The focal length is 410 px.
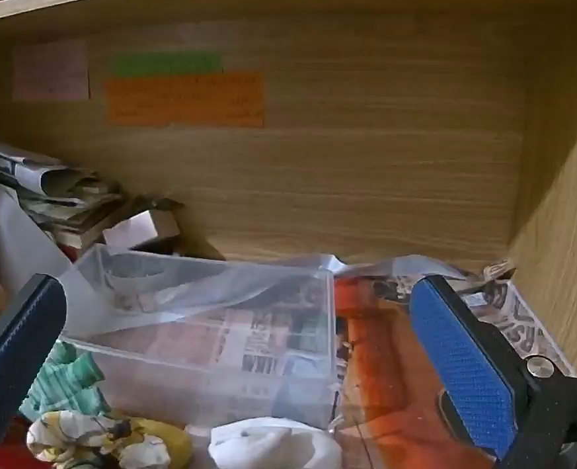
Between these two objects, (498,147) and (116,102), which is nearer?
(498,147)

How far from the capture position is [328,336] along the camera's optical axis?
1.030 feet

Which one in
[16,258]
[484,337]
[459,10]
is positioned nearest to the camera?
[484,337]

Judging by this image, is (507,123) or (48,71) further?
(48,71)

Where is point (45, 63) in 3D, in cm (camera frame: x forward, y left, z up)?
(45.6, 33.5, 22.9)

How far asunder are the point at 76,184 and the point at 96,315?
17.9 cm

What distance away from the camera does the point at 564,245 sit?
0.327 m

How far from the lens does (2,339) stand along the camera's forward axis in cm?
7.1

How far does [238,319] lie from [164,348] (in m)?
0.090

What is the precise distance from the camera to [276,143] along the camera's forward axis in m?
0.465

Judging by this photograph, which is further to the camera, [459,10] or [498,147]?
[498,147]

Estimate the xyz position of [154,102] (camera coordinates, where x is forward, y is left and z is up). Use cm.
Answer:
(46.3, 16.3, 16.0)

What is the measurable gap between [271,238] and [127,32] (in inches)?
12.49

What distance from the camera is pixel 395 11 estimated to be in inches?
14.84

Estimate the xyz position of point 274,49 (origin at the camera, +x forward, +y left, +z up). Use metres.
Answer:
(0.421, 0.012, 0.204)

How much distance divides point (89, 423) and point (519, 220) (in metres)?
0.475

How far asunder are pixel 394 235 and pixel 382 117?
0.143 meters

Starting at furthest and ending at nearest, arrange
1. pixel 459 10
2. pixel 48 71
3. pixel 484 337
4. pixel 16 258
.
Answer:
pixel 48 71, pixel 16 258, pixel 459 10, pixel 484 337

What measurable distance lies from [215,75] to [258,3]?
0.433 feet

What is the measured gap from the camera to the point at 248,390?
27.4 centimetres

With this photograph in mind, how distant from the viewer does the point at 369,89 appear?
1.396 feet

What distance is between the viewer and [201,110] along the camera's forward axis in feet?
1.512

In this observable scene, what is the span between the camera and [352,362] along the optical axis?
0.383m
